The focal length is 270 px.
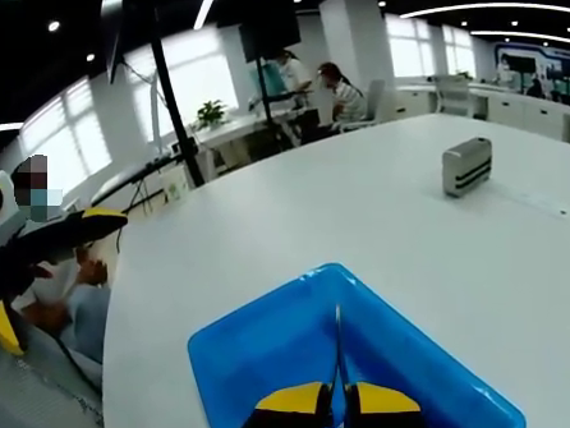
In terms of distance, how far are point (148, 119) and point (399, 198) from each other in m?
4.150

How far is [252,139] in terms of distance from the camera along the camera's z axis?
277.7 centimetres

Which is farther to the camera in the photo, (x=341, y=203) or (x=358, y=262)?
(x=341, y=203)

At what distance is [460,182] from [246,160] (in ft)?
9.085

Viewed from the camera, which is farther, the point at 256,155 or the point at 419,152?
the point at 256,155

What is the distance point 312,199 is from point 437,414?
0.353 meters

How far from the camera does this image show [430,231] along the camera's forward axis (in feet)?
0.894

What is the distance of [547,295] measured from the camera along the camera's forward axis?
14.1cm

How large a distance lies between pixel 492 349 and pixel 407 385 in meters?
0.073

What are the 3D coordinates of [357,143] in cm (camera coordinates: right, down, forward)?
(18.4, -19.1, 68.3)

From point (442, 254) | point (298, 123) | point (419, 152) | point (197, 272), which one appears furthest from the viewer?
point (298, 123)

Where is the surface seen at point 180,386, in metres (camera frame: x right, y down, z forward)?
(-0.095, 0.138, 0.182)

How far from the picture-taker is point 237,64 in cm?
387.9

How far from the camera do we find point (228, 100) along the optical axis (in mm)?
4011

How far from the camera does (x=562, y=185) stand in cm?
27.6

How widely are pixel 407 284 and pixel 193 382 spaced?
206mm

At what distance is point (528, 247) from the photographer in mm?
198

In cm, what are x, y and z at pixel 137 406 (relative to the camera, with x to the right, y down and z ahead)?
(-14.3, 15.9, 16.8)

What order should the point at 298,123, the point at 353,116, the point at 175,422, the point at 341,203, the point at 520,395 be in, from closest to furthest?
the point at 520,395
the point at 175,422
the point at 341,203
the point at 353,116
the point at 298,123

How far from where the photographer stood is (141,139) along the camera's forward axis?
11.730ft

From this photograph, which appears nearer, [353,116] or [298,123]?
[353,116]

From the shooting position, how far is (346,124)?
2.031 meters

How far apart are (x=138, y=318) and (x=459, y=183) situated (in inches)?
17.76
